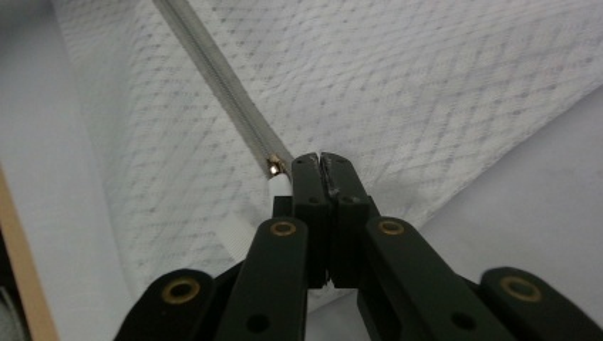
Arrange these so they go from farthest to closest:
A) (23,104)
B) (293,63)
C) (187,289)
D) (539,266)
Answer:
1. (23,104)
2. (293,63)
3. (539,266)
4. (187,289)

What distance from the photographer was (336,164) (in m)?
0.10

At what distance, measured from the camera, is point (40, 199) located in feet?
0.54

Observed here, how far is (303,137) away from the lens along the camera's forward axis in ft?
0.39

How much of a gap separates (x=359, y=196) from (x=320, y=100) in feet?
0.22

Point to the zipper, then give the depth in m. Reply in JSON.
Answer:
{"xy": [219, 78], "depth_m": 0.146}

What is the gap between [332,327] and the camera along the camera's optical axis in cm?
9.4

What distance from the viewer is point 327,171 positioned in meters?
0.09

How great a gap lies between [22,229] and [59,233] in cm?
3.0

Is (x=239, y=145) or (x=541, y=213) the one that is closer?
(x=541, y=213)

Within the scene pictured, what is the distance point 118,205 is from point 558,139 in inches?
6.89

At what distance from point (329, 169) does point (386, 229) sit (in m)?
0.03

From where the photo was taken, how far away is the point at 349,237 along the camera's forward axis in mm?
77

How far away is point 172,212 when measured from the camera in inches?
4.55

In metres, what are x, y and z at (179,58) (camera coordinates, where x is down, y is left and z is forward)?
(-0.057, 0.062, 0.158)

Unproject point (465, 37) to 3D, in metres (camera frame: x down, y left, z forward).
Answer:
(-0.055, -0.069, 0.128)

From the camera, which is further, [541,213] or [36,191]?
[36,191]

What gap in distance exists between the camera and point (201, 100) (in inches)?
5.54
